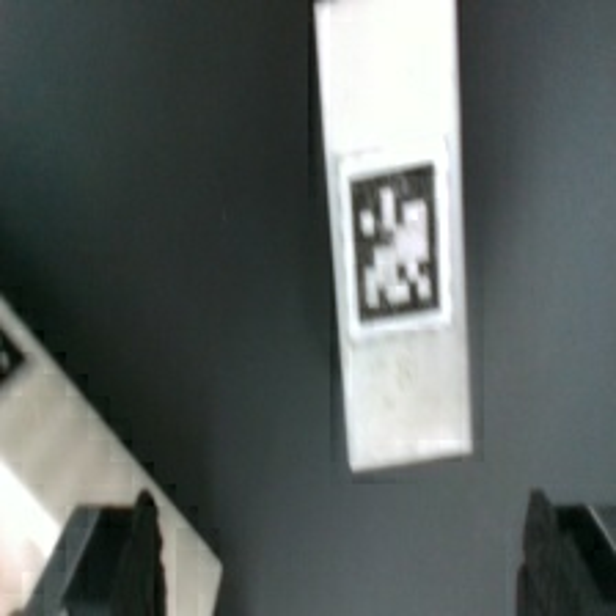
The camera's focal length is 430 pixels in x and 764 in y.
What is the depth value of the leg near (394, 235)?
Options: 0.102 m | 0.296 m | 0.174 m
0.102 m

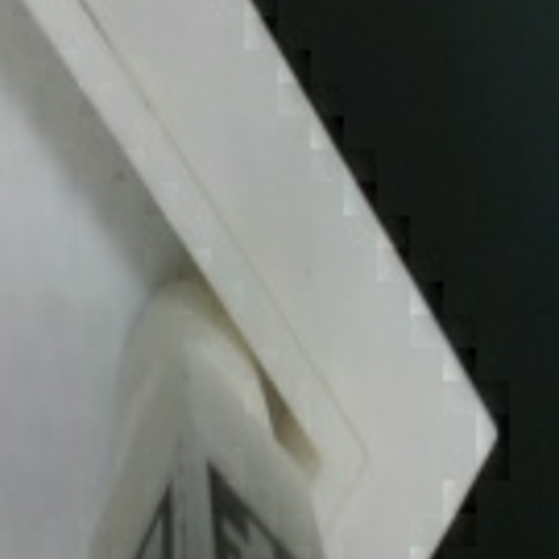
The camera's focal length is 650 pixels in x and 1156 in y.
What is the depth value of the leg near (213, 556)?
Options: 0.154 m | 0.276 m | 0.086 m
0.086 m

